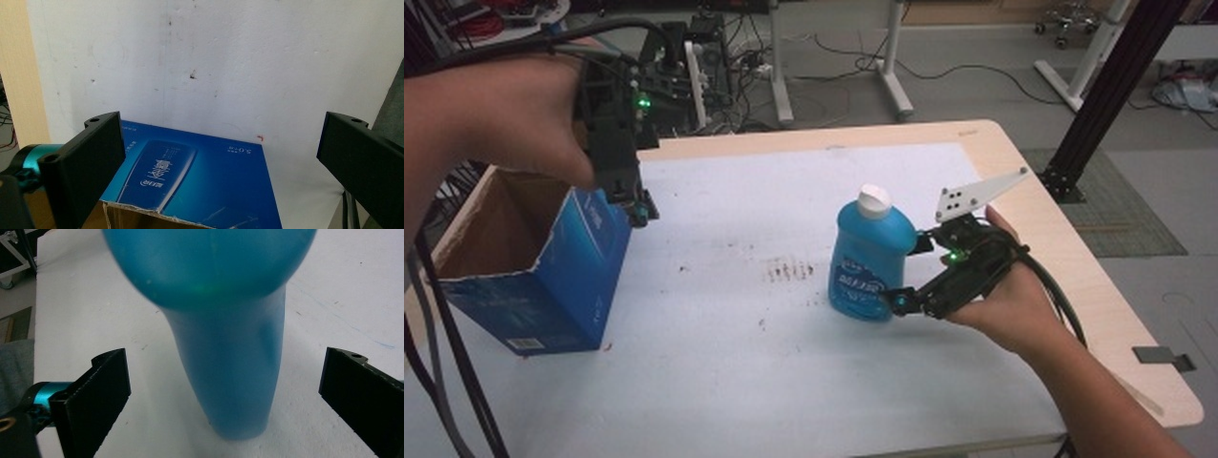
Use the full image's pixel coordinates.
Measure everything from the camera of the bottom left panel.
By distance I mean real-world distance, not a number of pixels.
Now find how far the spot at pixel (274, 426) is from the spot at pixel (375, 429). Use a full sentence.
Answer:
The spot at pixel (375, 429) and the spot at pixel (274, 426) are 9.2 cm apart.
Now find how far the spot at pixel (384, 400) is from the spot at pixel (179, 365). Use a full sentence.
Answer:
The spot at pixel (179, 365) and the spot at pixel (384, 400) are 15.7 cm apart.
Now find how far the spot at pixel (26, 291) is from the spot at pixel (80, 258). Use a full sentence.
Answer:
The spot at pixel (80, 258) and the spot at pixel (26, 291) are 181.6 cm apart.
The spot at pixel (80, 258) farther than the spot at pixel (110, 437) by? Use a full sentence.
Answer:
The distance from the camera to the spot at pixel (80, 258) exceeds that to the spot at pixel (110, 437) by 19.9 cm.
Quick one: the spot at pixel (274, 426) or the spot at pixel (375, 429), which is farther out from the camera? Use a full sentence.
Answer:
Between the spot at pixel (375, 429) and the spot at pixel (274, 426), the greater distance from the camera belongs to the spot at pixel (274, 426).
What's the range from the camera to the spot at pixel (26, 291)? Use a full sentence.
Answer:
The distance between the lens and the spot at pixel (26, 291) is 168.7 cm.
